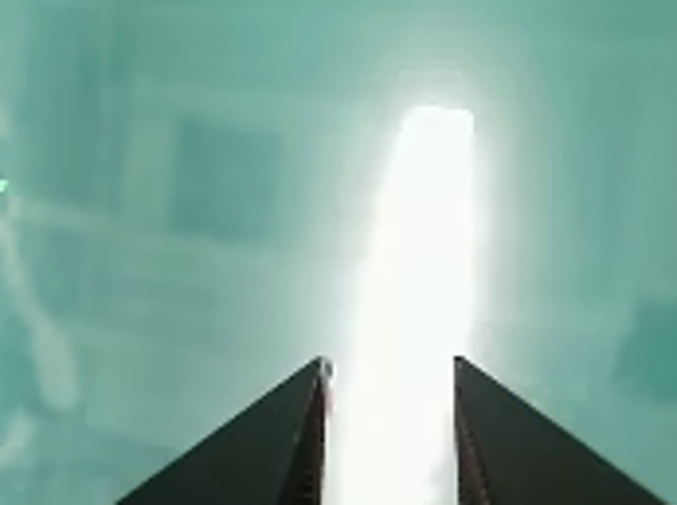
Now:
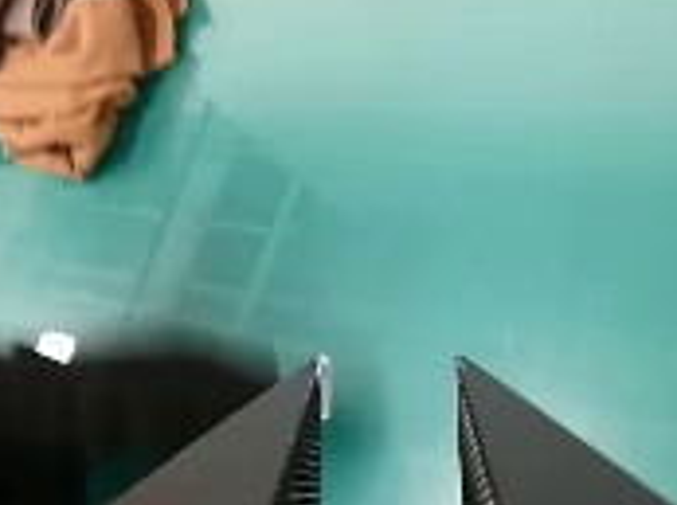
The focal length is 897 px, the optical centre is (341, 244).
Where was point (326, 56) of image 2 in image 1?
out of view
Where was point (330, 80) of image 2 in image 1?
out of view
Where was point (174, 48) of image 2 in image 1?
out of view
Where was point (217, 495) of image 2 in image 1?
on the gripper
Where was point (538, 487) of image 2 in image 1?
on the gripper
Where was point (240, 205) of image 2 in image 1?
out of view
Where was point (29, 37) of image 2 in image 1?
out of view
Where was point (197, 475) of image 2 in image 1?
on the gripper
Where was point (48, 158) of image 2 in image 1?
out of view
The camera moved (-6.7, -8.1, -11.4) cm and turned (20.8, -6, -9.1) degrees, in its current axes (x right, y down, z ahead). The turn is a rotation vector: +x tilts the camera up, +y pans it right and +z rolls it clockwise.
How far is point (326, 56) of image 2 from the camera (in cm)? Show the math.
In image 1: out of view, so can't triangulate
Depth ≈ 70.3 cm
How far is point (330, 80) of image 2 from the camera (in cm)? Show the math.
In image 1: out of view, so can't triangulate
Depth ≈ 69.1 cm
